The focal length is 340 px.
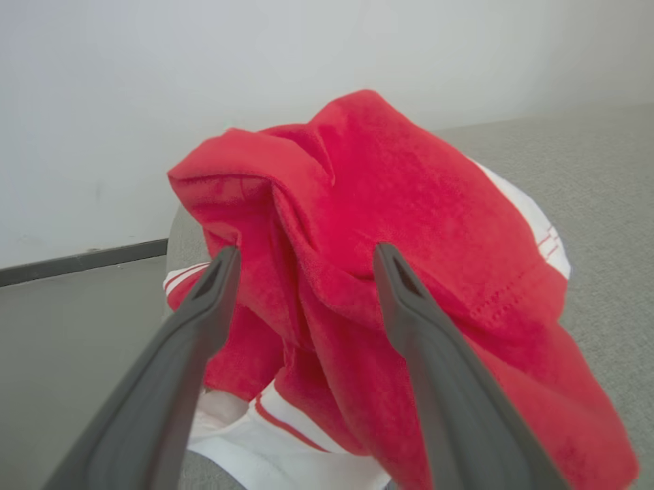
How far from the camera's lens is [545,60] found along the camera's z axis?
2.302ft

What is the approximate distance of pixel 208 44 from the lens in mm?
538

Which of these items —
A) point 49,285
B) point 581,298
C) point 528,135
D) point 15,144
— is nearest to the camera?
point 581,298

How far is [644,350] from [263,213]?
254mm

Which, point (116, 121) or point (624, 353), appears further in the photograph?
point (116, 121)

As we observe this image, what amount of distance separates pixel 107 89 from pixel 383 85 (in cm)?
47.6

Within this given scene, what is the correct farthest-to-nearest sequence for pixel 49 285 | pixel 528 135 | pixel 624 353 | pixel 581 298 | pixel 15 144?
pixel 49 285
pixel 15 144
pixel 528 135
pixel 581 298
pixel 624 353

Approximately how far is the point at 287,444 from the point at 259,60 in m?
0.59

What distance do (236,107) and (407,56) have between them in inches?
12.31

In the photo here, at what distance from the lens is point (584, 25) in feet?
2.21

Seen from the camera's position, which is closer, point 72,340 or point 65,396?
point 65,396

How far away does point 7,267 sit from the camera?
2.159 ft

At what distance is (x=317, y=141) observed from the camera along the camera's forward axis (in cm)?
14.8

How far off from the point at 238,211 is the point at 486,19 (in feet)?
2.24

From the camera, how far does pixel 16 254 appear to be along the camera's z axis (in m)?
0.65

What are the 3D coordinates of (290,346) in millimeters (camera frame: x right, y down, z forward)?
(-15, 42, 138)

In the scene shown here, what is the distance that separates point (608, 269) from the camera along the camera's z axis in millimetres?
275

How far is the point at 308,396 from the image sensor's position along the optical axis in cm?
13.1

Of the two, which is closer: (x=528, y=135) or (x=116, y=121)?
(x=528, y=135)

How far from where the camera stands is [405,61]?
2.096ft

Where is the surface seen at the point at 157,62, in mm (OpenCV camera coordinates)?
(-270, -291, 530)

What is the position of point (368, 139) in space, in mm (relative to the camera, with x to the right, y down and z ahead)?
(18, -47, 156)

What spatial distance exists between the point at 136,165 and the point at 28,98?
0.608 ft
